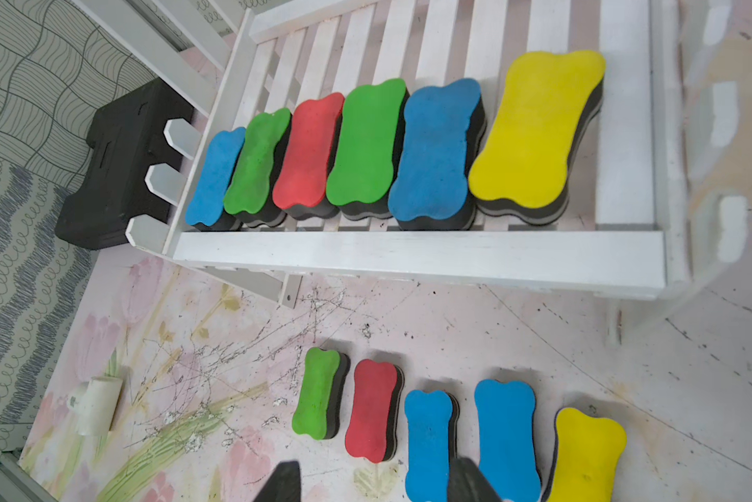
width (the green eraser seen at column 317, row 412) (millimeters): 37
